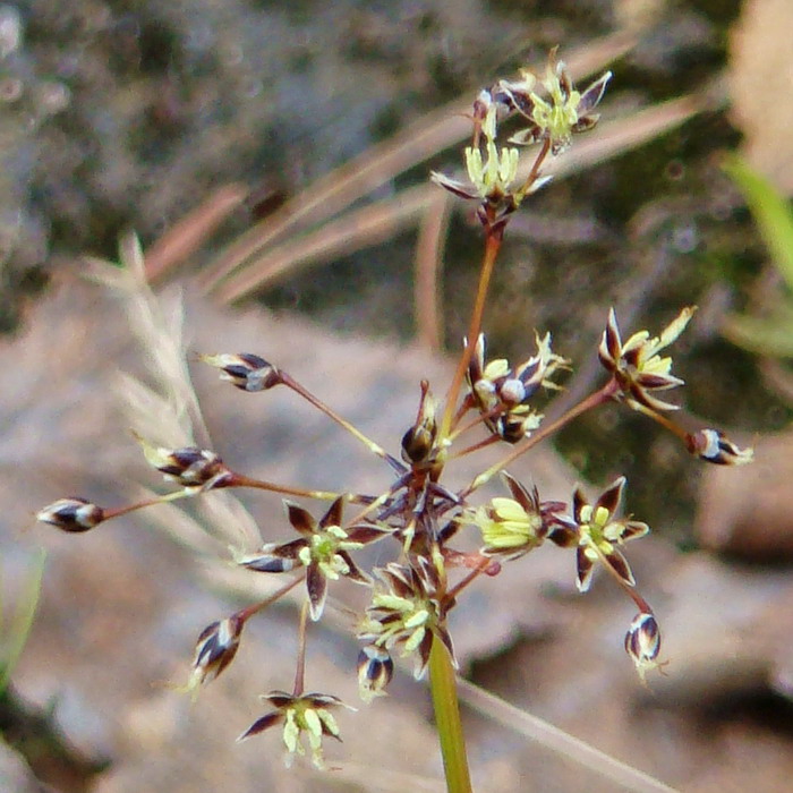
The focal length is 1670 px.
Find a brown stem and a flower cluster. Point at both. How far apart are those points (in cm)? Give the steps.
Brown stem: pixel (471, 330), depth ≈ 8.3 cm
Flower cluster: pixel (428, 453), depth ≈ 7.9 cm
Difference across the image ≈ 0.6 cm
Depth difference = 8.3 - 7.9 = 0.4 cm
Straight-line distance = √(difference across the image² + depth difference²) = √(0.6² + 0.4²) = 0.7 cm
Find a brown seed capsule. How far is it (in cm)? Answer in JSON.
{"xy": [187, 465], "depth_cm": 8.0}
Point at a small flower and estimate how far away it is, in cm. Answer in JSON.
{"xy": [317, 551], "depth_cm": 7.9}
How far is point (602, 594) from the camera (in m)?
0.118
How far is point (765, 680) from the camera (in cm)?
10.8
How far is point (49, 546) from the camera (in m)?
0.124
